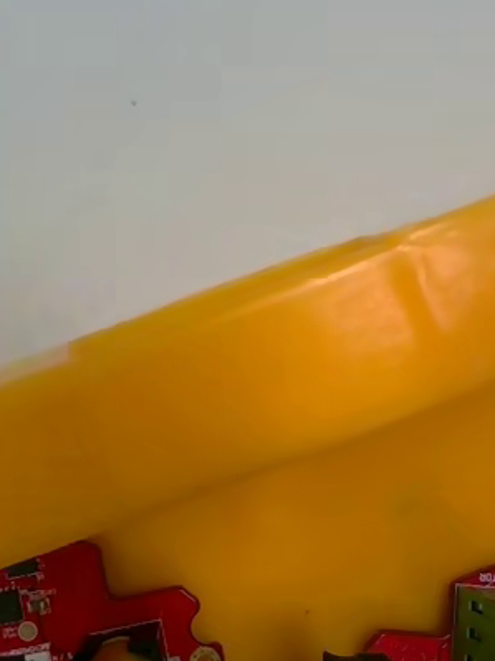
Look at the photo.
In the real scene, the spot at pixel 120,277 and the spot at pixel 280,428 are separated by 6.9 centimetres, point to point.
Seen from the camera, the spot at pixel 216,95 lies at a depth of 12.4 centimetres.
Checking the spot at pixel 101,569 against the spot at pixel 280,428, the one with less depth is the spot at pixel 280,428.
